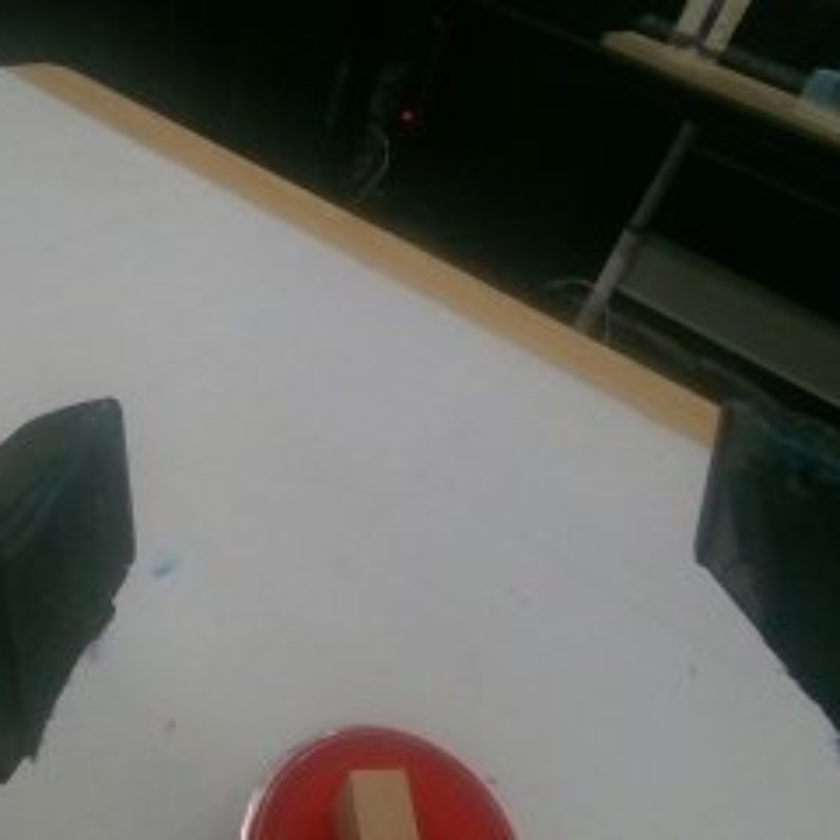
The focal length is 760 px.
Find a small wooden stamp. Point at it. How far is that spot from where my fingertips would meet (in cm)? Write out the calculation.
Where the fingertips would meet: pixel (416, 463), depth ≈ 11.2 cm
Small wooden stamp: pixel (376, 806), depth ≈ 18.5 cm
Ahead = object depth − fingertip depth = 18.5 − 11.2 = 7.3 cm
Right of the fingertips ≈ -0.4 cm
Down from the fingertips ≈ 8.8 cm
Total distance = √(ahead² + right² + down²) = √(7.3² + (-0.4)² + 8.8²) = 11.4 cm
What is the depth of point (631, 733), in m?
0.268
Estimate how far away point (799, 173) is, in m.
1.428
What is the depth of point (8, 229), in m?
0.410
